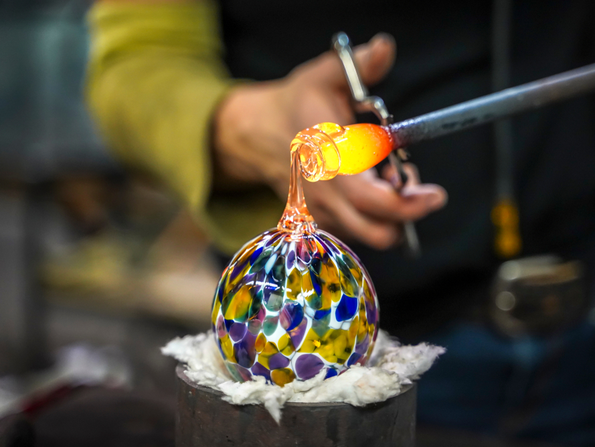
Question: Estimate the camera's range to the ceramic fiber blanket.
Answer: Approximately 49.2 centimeters.

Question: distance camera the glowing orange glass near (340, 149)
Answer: Approximately 48.2 centimeters.

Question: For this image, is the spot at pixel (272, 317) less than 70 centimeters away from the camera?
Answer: Yes.

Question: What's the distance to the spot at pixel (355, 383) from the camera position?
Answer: Approximately 48.7 centimeters.

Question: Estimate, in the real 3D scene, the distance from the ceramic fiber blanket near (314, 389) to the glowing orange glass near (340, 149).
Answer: Approximately 12.5 centimeters.

